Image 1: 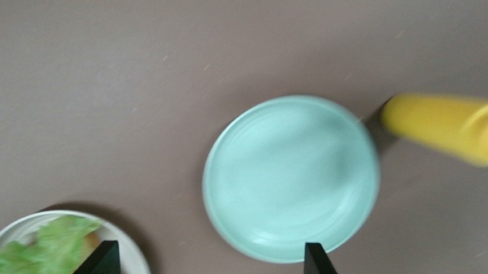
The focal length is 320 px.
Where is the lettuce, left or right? left
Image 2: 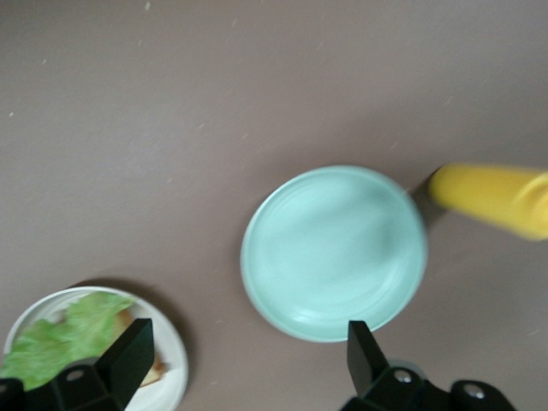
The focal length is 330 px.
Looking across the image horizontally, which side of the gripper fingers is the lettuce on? left
